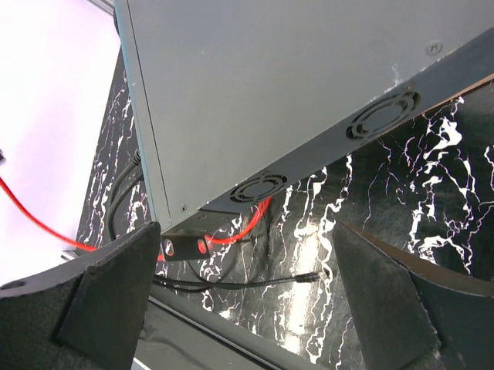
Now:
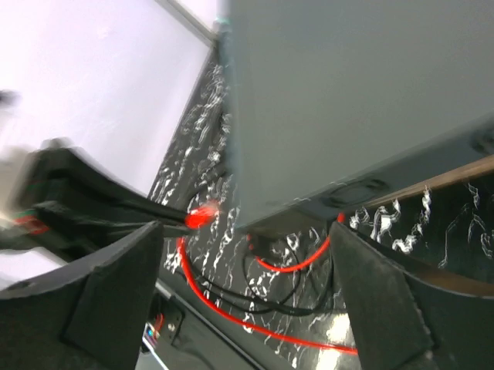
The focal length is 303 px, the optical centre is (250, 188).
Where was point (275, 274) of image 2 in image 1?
[224, 251]
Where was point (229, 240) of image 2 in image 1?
hidden
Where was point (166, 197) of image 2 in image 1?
[105, 193]
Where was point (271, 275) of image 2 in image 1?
[221, 254]
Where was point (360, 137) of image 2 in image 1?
[252, 136]
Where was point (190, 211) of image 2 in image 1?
[133, 204]
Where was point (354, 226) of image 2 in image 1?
[290, 194]
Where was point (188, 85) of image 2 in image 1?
[107, 68]
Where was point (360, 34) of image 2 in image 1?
[243, 27]
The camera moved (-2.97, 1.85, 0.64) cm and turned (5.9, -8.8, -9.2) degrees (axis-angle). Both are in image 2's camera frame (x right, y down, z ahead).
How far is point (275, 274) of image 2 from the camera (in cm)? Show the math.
In image 1: (224, 251)
Lens distortion: small
Corrected for the turn = (224, 251) rotated by (-5.9, 8.8, 9.2) degrees = (258, 283)
Disparity in x = 258 - 275 = -17 px
Pixels from centre = 258 - 250 = 8 px
Depth = (focal length · move right - pixels from centre · move ahead) / disparity = (303 · (-2.97) - 8 · 0.64) / (-17) = (-899.91 - 5.12) / (-17) = -905.03 / (-17) = 53.2 cm
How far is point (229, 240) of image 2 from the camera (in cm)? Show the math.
In image 1: hidden, so can't triangulate
Depth ≈ 63.4 cm
